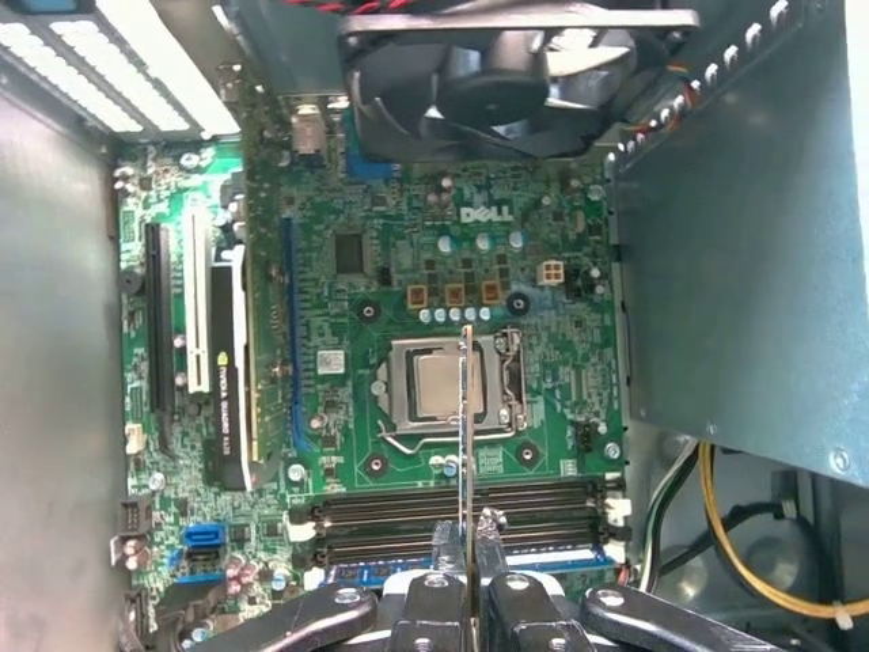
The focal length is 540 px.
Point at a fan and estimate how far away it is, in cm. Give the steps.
Pixel: (471, 80)
Edge pixels: (348, 85), (660, 72)
Apparent size = sqrt((660 - 348)^2 + (85 - 72)^2) = 312 px
Real size: about 9.5 cm
Depth = focal length * real size / apparent size = 540 * 9.5 / 312 = 16.4 cm
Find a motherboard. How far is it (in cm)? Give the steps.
Pixel: (306, 279)
Edge pixels: (124, 364), (615, 354)
Apparent size = sqrt((615 - 124)^2 + (364 - 354)^2) = 491 px
Real size: about 24.3 cm
Depth = focal length * real size / apparent size = 540 * 24.3 / 491 = 26.7 cm
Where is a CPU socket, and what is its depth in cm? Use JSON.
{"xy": [417, 372], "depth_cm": 26.3}
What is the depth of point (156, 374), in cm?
25.1
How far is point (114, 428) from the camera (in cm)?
25.3
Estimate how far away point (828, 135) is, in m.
0.144
